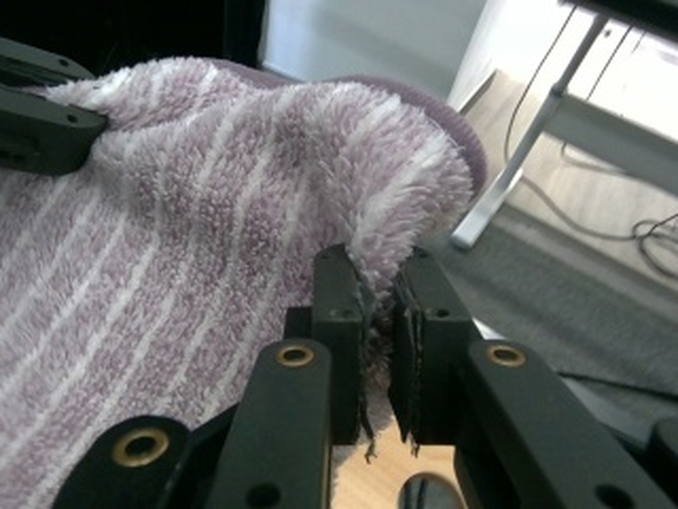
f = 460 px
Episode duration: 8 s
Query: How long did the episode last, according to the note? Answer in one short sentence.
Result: The episode lasted 8 s.
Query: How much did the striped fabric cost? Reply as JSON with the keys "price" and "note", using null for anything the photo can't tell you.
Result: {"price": null, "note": "The photo can't show what the fabric cost."}
Query: i need the depth for the towel at (145, 278)
Round it.
Result: ~15 centimetres
Query: From the camera, how far is the surface at (494, 488)? Round it.
Result: ~6 centimetres
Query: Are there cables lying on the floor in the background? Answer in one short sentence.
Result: Yes, there are dark cables on the floor.
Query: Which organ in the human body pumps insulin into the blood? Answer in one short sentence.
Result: The pancreas releases insulin into the blood.
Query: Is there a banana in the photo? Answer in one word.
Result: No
